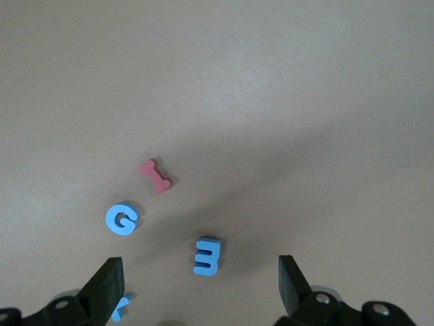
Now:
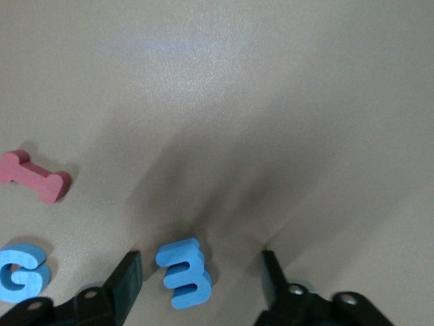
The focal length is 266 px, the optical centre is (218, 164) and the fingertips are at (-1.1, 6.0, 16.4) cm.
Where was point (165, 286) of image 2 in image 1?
[193, 258]
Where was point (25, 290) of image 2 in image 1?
[123, 229]
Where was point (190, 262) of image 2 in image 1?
[213, 252]
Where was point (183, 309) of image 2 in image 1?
[196, 274]
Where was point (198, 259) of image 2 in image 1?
[218, 252]
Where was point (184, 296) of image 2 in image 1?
[201, 268]
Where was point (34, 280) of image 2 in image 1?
[130, 226]
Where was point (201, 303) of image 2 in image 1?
[209, 275]
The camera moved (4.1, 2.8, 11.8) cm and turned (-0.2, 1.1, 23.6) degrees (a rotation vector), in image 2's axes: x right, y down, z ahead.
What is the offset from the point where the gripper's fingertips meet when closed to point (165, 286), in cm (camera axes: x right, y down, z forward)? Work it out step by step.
In image 1: (193, 258)
Lens distortion: small
With the camera's turn undone = (193, 258) rotated by (0.2, -1.1, -23.6) degrees = (228, 260)
Parallax in x = 228 - 165 = 63 px
Pixels from centre = 228 - 218 = 10 px
Depth = (focal length × move right - pixels from centre × move ahead) / parallax = (266 × 4.1 - 10 × 11.8) / 63 = (1090.6 - 118) / 63 = 972.6 / 63 = 15.4 cm
Right of the camera = (x - centre x) × depth / focal length = (165 - 218) × 15.4 / 266 = -3.1 cm
Down from the camera = (y - centre y) × depth / focal length = (286 - 164) × 15.4 / 266 = 7.1 cm
From the fingertips = (right, down, depth) - fingertips = (-3.1, 7.1, 15.4) - (-1.1, 6.0, 16.4) = (-2.0, 1.1, -1.0) cm
Is that point where the fingertips would close? maybe
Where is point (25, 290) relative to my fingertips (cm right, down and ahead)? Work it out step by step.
In image 1: (123, 229)
Lens distortion: small
With the camera's turn undone = (123, 229) rotated by (0.2, -1.1, -23.6) degrees = (152, 262)
Parallax in x = 152 - 25 = 127 px
Pixels from centre = 152 - 218 = -66 px
Depth = (focal length × move right - pixels from centre × move ahead) / parallax = (266 × 4.1 - (-66) × 11.8) / 127 = (1090.6 - (-778.8)) / 127 = 1869.4 / 127 = 14.7 cm
Right of the camera ≈ -10.8 cm
Down from the camera ≈ 7.1 cm
From the fingertips = (right, down, depth) - fingertips = (-10.8, 7.1, 14.7) - (-1.1, 6.0, 16.4) = (-9.7, 1.1, -1.7) cm
Is that point where the fingertips would close? no
